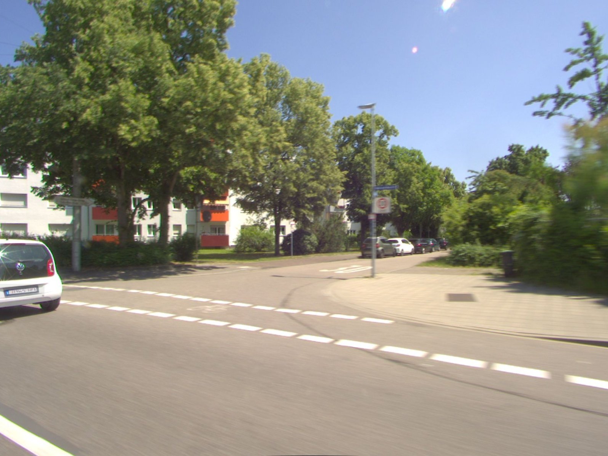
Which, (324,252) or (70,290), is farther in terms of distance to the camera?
(324,252)

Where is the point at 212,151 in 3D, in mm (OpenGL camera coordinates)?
(-3795, 3039, -15582)

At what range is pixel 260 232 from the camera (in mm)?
36657

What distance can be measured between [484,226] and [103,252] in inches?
770

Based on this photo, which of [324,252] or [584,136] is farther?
[324,252]

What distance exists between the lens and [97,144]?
46.0 ft

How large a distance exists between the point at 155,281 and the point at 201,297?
4.80 metres

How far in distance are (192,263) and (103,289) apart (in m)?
7.51

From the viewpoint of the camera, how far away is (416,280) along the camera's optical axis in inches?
521

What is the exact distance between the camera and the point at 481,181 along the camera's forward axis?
27.6 meters

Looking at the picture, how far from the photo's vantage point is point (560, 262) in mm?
10008

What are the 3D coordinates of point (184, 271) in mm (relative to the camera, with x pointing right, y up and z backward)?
(-5417, -1881, -17021)

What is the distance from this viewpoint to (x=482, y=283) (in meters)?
11.6

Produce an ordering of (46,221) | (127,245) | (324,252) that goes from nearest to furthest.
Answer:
(127,245) → (324,252) → (46,221)

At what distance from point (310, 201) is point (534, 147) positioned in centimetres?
2513

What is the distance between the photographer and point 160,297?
9.54 m

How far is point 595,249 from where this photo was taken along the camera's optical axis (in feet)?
28.3

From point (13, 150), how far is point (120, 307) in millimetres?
13145

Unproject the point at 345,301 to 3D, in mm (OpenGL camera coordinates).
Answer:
(1039, -1751, -9126)

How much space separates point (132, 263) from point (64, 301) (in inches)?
401

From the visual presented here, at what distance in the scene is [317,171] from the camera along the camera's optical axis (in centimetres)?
2824

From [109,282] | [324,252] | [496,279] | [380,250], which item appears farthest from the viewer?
[324,252]

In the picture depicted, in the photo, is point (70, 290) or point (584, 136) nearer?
point (70, 290)
